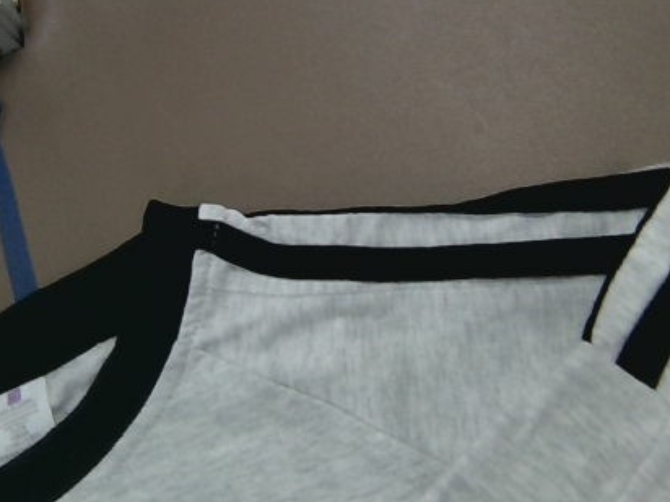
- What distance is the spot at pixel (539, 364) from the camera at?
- 23.3 cm
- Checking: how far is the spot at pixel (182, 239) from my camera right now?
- 25.8 cm
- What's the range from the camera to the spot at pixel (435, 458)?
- 22.4 cm
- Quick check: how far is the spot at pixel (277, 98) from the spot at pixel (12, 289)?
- 12.2 cm
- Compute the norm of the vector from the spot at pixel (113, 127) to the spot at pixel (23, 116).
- 4.0 cm
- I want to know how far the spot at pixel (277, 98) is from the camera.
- 27.7 cm
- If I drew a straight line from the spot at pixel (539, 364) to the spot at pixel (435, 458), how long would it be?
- 4.3 cm
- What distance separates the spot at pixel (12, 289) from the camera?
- 27.5 cm
